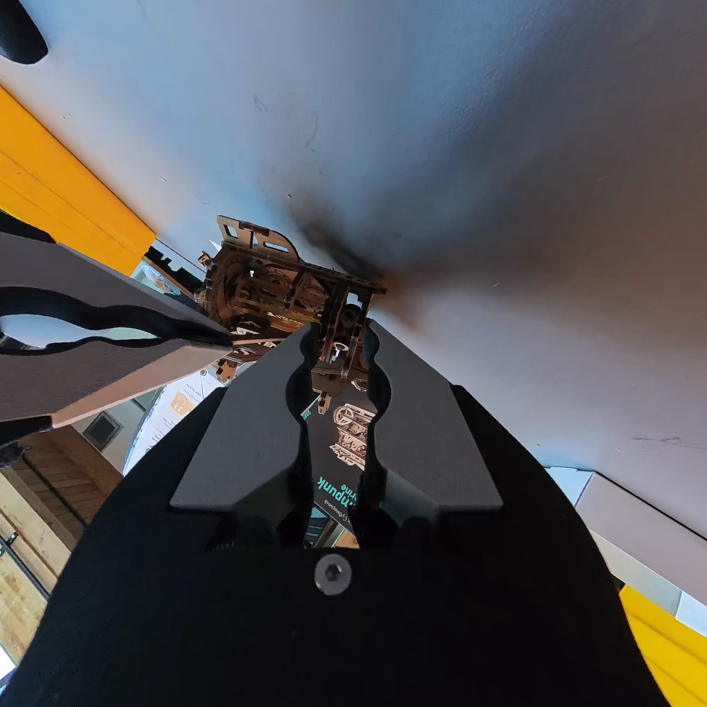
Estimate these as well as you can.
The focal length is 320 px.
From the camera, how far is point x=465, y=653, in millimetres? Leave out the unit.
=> 43
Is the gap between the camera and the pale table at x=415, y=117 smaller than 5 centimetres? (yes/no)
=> no
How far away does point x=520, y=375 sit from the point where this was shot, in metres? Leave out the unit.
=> 0.157
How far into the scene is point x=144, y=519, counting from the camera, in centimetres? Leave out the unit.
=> 6.0
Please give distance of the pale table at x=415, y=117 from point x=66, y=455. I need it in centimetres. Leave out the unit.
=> 542.0
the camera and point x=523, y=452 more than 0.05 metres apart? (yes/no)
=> yes
